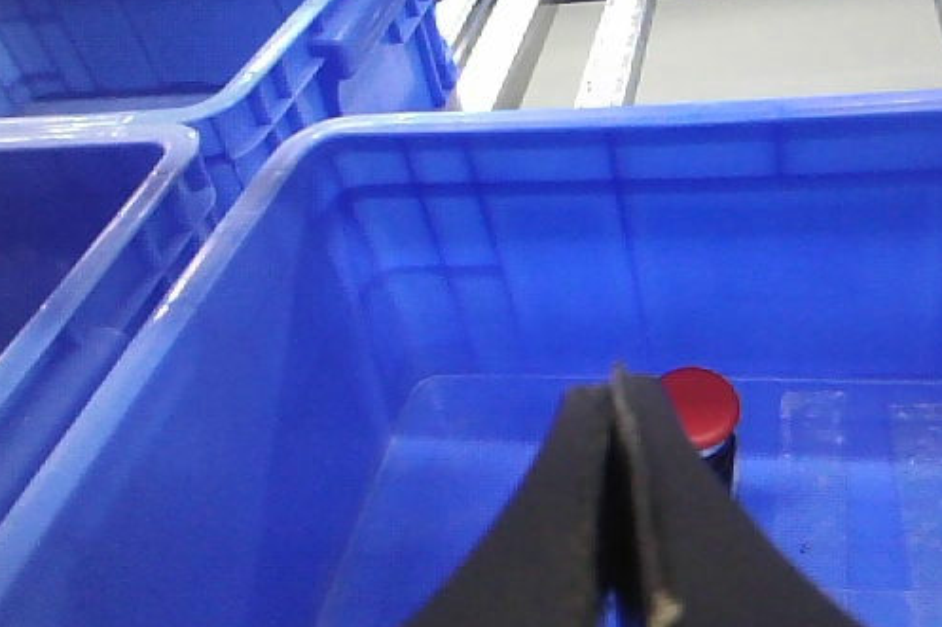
end effector tip to the red button distance (centimetres)	25.4
